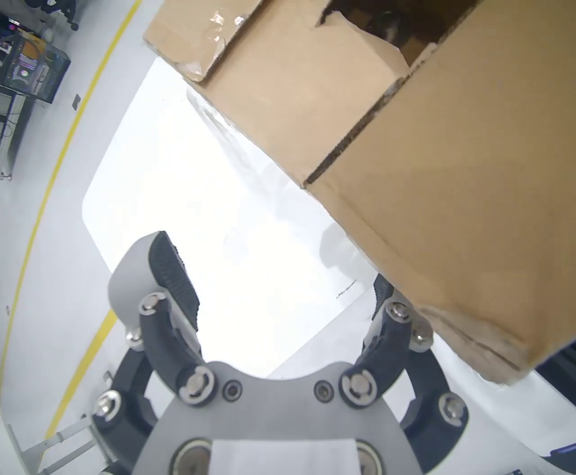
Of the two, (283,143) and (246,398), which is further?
(283,143)

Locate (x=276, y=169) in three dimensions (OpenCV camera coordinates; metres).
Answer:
(-0.004, -0.103, 0.319)

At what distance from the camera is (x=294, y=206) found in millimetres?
309

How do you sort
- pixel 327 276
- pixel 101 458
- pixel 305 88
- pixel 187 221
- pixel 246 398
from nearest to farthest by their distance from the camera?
1. pixel 246 398
2. pixel 305 88
3. pixel 327 276
4. pixel 187 221
5. pixel 101 458

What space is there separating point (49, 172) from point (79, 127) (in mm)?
597

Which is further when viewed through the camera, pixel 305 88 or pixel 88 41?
pixel 88 41

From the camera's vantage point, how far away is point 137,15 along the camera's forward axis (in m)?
1.353

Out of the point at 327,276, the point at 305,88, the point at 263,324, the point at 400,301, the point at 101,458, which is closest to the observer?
the point at 400,301

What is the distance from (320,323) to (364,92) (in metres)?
0.268

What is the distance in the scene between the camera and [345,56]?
0.413 feet

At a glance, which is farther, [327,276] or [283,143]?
[327,276]

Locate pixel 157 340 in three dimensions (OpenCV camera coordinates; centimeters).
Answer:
(-4.0, 3.3, 6.9)

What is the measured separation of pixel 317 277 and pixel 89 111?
221.1 centimetres

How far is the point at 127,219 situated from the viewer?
17.70 inches

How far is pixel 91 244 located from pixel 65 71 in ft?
5.490

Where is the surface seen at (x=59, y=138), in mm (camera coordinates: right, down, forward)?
(-1918, -873, 1712)

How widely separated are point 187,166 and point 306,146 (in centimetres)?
31.6

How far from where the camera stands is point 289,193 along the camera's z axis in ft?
1.021

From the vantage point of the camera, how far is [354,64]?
4.87 inches

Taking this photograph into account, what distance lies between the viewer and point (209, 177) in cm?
36.6

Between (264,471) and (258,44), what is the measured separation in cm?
21.9

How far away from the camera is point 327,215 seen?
292 millimetres

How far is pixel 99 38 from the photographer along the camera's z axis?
152.4 cm
